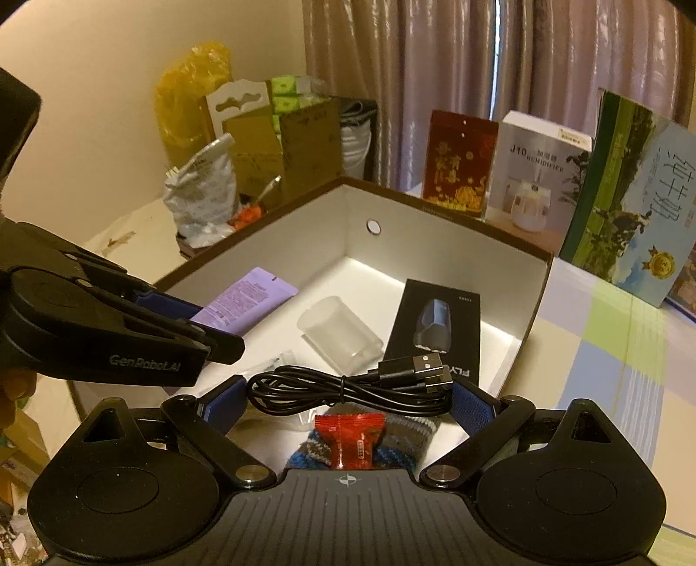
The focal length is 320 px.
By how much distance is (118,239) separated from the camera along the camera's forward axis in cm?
105.4

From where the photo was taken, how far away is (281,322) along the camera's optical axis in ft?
1.127

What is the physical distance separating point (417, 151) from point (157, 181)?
122.5cm

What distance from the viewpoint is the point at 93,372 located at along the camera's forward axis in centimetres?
7.8

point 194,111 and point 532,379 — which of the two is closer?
point 532,379

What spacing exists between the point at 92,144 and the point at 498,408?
1.509 metres

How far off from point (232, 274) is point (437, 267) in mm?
207

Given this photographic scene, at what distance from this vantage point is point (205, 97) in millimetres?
958

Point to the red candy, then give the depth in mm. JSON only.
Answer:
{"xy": [350, 440], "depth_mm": 211}

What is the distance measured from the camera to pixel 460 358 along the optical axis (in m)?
0.243

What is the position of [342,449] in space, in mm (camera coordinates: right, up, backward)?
(-4, -104, -210)

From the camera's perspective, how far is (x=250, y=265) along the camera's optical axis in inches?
11.72

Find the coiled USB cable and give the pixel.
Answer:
(348, 385)

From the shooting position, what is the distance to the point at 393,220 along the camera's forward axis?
339mm

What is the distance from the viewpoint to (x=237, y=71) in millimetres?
1221

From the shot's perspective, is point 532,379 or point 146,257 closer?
point 532,379

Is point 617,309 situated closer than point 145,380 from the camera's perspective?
No

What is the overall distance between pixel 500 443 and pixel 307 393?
8.4cm

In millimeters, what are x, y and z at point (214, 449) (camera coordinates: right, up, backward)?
(-31, -34, -64)
